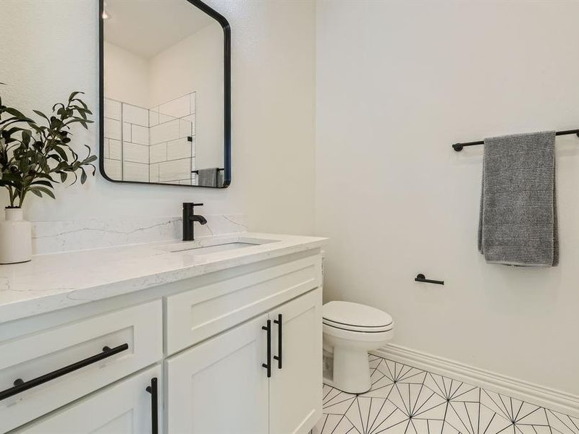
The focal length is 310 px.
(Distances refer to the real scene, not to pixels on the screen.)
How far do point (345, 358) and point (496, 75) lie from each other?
1779 millimetres

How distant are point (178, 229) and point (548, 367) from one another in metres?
1.98

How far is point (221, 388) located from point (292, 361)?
352 millimetres

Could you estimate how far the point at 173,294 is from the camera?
0.78 metres

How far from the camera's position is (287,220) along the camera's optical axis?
2070mm

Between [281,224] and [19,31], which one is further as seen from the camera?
[281,224]

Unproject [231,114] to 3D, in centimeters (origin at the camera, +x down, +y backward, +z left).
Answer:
(-56, -169, 31)

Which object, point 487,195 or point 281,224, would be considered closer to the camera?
point 487,195

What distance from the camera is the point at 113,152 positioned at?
3.94 ft

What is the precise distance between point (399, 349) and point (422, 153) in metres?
1.28

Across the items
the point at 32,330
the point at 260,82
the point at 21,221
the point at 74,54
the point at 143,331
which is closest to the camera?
the point at 32,330

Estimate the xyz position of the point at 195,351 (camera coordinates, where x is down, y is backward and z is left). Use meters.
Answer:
(0.36, -0.83, 0.25)

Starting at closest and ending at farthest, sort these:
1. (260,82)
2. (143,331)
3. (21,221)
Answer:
(143,331) < (21,221) < (260,82)

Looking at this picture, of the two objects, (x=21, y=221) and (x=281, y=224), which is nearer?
(x=21, y=221)

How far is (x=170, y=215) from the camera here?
1381mm

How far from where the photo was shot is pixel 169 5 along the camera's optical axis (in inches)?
55.2

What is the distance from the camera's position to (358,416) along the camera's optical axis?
1.51m

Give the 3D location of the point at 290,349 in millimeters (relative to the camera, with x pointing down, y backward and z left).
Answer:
(508, -1177, -5)

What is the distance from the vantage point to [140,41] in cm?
129

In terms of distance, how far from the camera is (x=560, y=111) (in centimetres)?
147

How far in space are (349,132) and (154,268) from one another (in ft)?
5.79

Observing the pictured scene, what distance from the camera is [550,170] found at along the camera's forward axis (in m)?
1.44

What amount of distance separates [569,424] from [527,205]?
3.50ft
